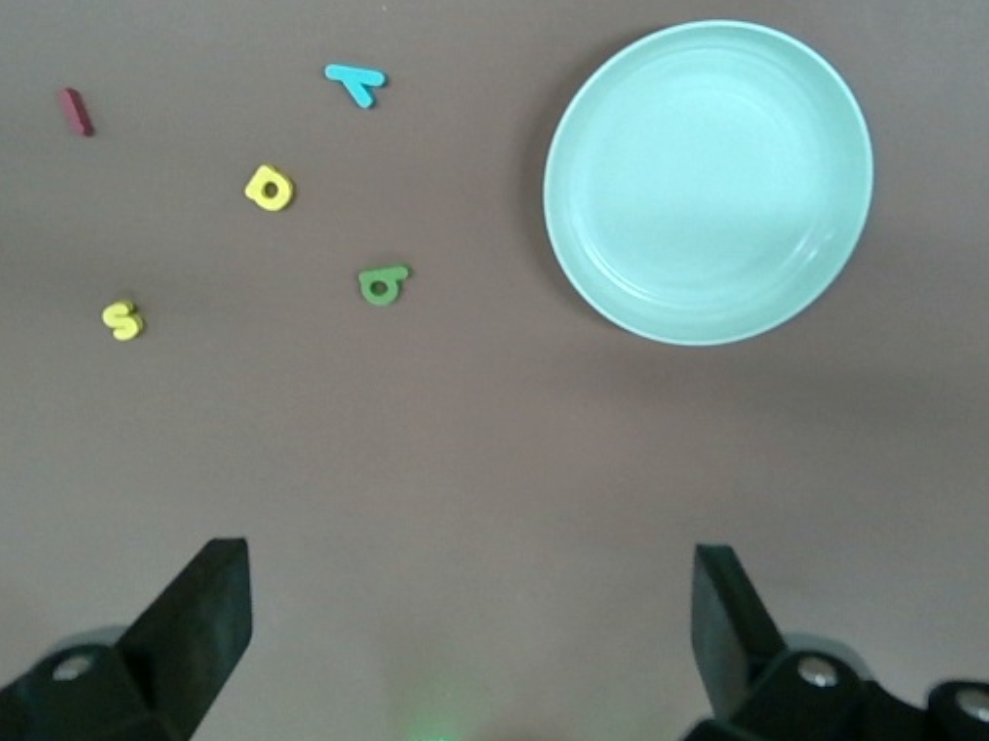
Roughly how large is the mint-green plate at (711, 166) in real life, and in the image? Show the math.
True size: about 19.7 cm
Edge pixels: (545, 183), (870, 183)
Size in pixels = 870 - 545 = 325 px
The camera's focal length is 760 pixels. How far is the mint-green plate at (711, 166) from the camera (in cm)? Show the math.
Depth = focal length * true size / size in pixels = 760 * 19.7 / 325 = 46.1 cm
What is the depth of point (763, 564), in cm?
57.1
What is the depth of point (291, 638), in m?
0.593
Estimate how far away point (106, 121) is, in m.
0.467
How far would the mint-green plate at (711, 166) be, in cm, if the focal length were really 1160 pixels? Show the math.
Depth = focal length * true size / size in pixels = 1160 * 19.7 / 325 = 70.3 cm
